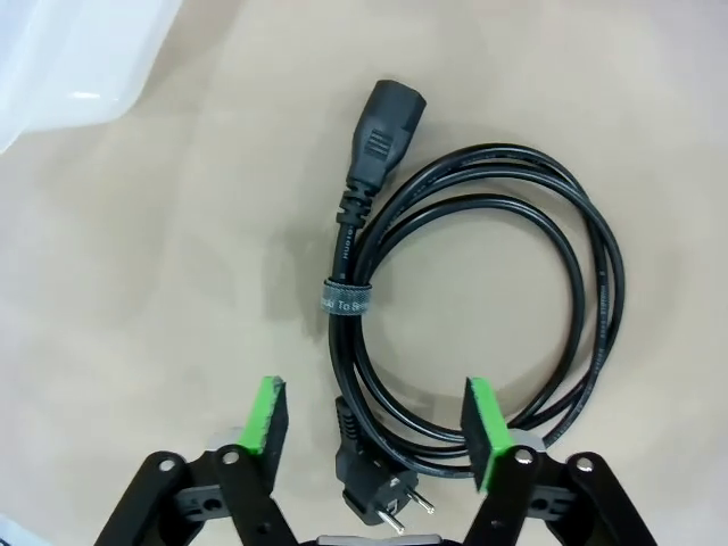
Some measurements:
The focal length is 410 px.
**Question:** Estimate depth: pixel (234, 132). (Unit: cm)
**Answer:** Roughly 16.3 cm

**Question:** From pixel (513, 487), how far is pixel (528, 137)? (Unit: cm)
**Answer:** Roughly 14.7 cm

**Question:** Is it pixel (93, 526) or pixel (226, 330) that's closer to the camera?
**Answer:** Pixel (226, 330)

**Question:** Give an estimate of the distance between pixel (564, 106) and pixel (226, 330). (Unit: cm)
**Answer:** Roughly 19.2 cm

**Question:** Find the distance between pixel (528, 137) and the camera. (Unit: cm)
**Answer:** Roughly 17.0 cm

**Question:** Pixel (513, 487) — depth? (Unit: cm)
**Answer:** Roughly 8.7 cm

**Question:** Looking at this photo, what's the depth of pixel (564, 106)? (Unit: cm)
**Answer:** Roughly 16.6 cm

